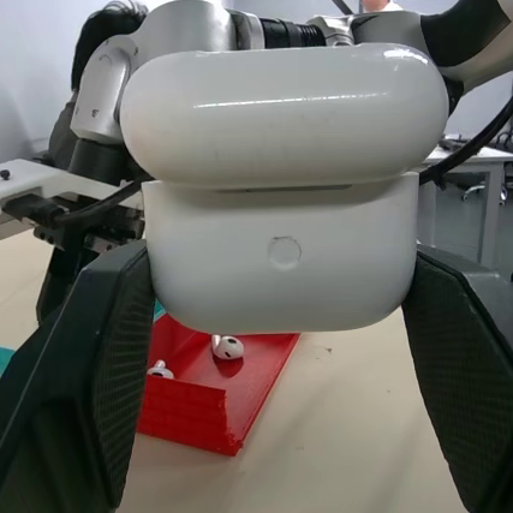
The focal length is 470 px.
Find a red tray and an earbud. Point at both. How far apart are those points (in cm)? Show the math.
Red tray: pixel (207, 407), depth ≈ 22.9 cm
Earbud: pixel (226, 347), depth ≈ 31.7 cm
Difference across the image ≈ 0.9 cm
Depth difference = 31.7 - 22.9 = 8.8 cm
Distance = sqrt(difference across the image^2 + depth difference^2) = sqrt(0.9^2 + 8.8^2) = 8.8 cm
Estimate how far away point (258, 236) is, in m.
0.084
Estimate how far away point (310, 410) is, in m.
0.278
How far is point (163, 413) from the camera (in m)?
0.241
